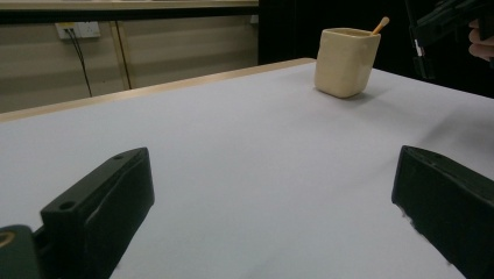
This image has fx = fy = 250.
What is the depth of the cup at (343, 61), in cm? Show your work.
Real size ≈ 9.5 cm
Edges: (318, 55), (370, 68)
Size in the image = √((370 - 318)² + (68 - 55)²) = 54 px
Distance from the camera = focal length × real size / size in the image = 250 × 9.5 / 54 = 44.0 cm
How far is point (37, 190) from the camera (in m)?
0.244
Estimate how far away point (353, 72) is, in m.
0.438
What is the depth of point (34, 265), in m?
0.046
